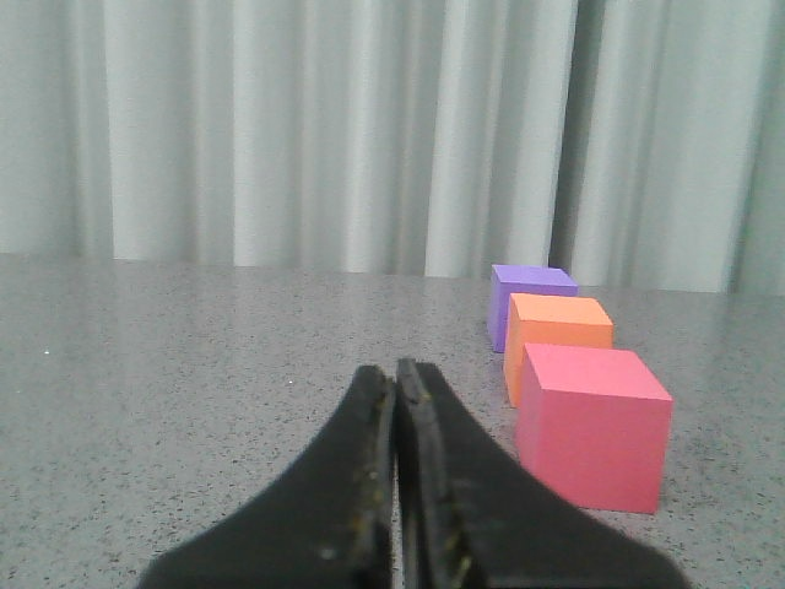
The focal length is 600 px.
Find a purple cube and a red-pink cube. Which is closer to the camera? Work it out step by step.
Purple cube: pixel (508, 279), depth ≈ 48.7 cm
Red-pink cube: pixel (595, 410), depth ≈ 28.3 cm
Comparison: 28.3 < 48.7
Closer to the camera: red-pink cube
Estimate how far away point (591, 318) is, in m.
0.389
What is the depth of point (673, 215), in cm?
71.4
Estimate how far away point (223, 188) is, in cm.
72.2
